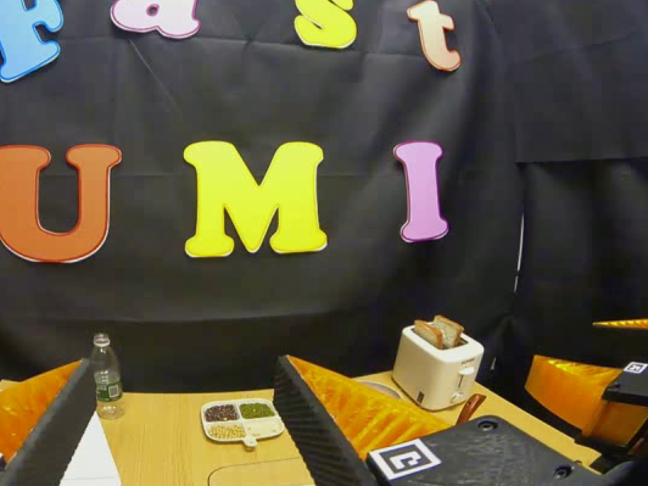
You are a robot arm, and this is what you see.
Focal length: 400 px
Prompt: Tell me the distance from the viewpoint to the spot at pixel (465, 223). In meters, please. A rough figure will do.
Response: I'd say 1.05m.

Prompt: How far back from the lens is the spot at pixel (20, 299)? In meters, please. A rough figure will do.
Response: 0.64m.

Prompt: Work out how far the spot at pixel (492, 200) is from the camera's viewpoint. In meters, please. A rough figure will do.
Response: Roughly 1.06m.

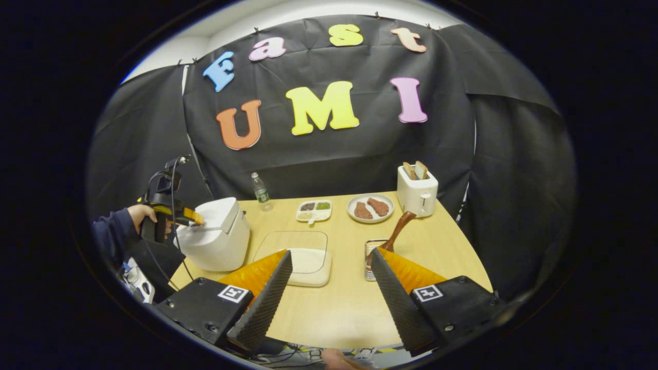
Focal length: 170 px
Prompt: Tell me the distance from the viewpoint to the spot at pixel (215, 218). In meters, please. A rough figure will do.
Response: I'd say 0.45m.

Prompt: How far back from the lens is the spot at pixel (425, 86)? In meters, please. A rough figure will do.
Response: 0.65m.

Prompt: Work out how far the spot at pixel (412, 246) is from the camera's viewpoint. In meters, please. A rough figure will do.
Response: Roughly 0.47m.

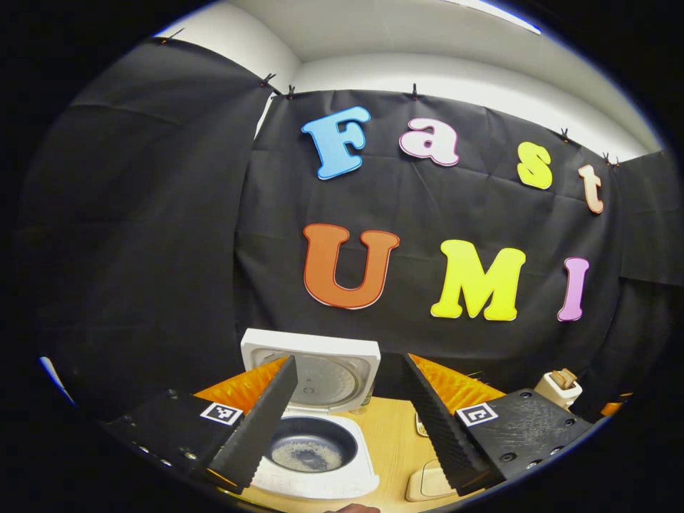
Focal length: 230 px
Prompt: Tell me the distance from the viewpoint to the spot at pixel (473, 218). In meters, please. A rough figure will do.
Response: I'd say 0.31m.

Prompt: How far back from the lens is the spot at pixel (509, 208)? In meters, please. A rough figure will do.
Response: 0.29m.

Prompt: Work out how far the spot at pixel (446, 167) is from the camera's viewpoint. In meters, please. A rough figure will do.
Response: Roughly 0.30m.

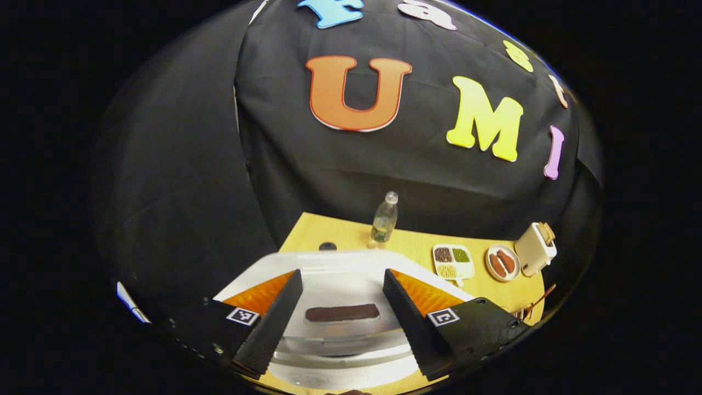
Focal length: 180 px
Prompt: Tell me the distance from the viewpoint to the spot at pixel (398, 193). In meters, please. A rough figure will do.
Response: I'd say 0.56m.

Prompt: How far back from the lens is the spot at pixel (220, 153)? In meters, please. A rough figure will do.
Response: 0.45m.

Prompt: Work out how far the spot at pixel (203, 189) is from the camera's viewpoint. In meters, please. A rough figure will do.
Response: Roughly 0.43m.

